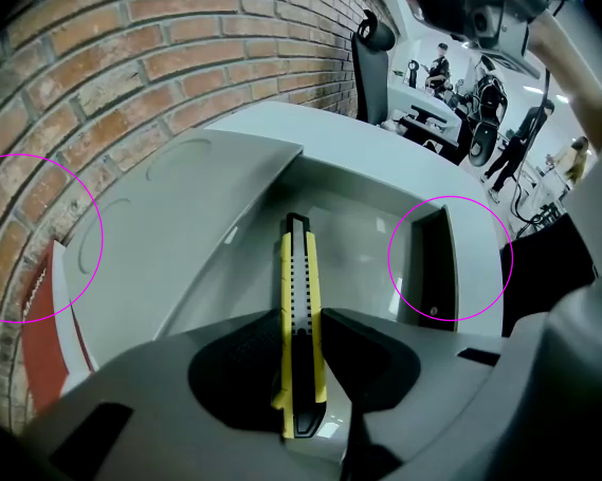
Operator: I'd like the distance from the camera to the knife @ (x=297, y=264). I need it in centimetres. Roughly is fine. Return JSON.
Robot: {"estimate_cm": 12}
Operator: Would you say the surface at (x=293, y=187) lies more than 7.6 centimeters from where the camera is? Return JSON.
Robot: {"estimate": true}
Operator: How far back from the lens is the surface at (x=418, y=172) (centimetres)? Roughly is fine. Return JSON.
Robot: {"estimate_cm": 21}
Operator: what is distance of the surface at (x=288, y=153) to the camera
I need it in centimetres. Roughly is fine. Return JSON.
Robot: {"estimate_cm": 13}
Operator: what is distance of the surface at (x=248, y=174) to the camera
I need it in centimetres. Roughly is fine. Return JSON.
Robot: {"estimate_cm": 12}
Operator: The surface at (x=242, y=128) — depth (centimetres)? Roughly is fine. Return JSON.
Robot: {"estimate_cm": 26}
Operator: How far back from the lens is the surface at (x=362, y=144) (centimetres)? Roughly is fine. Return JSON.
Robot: {"estimate_cm": 24}
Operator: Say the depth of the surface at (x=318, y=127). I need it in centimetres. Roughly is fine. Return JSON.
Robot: {"estimate_cm": 26}
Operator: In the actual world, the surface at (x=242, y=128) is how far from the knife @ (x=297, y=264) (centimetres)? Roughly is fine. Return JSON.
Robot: {"estimate_cm": 30}
